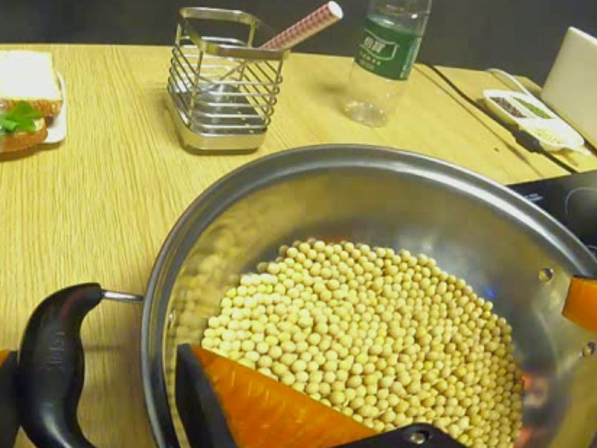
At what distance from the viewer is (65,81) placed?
0.39m

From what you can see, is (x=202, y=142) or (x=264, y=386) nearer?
(x=264, y=386)

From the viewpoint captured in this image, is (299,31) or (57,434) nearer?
(57,434)

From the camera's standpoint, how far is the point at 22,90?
0.908ft

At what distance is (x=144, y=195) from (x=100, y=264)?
0.257 ft

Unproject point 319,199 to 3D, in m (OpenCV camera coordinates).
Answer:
(0.013, -0.016, 0.280)

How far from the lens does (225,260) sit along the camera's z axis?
0.24 metres

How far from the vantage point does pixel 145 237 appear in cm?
27.7

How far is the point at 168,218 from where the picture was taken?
0.30 metres

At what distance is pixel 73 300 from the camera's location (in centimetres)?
14.7

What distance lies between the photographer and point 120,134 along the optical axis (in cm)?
35.2

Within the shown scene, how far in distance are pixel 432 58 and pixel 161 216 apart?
2.169 feet

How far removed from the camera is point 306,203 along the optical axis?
0.903 ft

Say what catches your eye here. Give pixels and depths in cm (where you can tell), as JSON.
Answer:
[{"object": "steel pot", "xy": [358, 203], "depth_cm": 29.7}, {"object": "wire basket", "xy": [225, 80]}, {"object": "plate", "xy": [57, 128], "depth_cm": 31.5}]

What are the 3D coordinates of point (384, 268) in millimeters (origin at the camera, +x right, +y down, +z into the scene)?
(59, 35, 308)

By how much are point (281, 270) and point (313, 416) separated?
0.16 metres

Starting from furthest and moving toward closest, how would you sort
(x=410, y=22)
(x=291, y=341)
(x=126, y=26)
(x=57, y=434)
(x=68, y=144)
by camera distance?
1. (x=126, y=26)
2. (x=410, y=22)
3. (x=68, y=144)
4. (x=291, y=341)
5. (x=57, y=434)

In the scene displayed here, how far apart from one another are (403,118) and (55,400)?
0.50 meters
